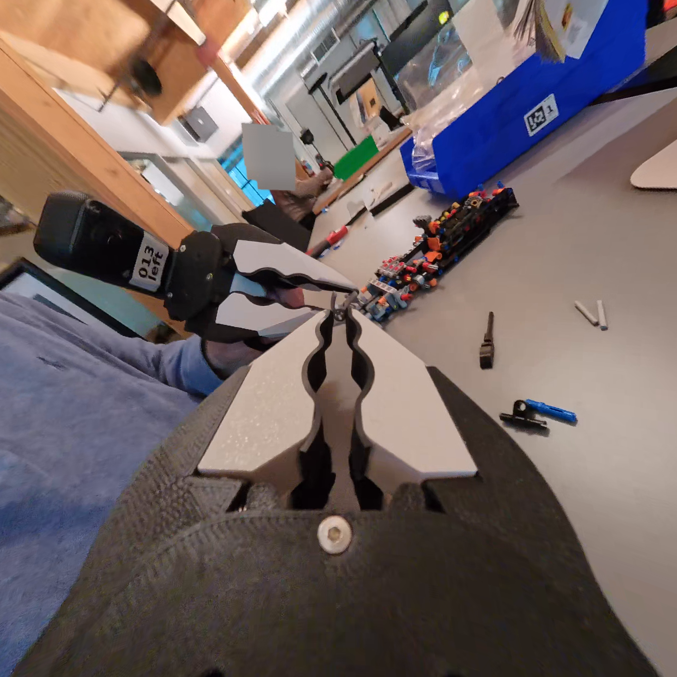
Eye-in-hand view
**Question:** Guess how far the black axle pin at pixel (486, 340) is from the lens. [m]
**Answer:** 0.221 m

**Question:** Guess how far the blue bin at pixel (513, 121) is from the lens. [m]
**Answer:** 0.396 m

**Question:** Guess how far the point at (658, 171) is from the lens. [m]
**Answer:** 0.229 m

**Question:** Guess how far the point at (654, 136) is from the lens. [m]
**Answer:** 0.266 m

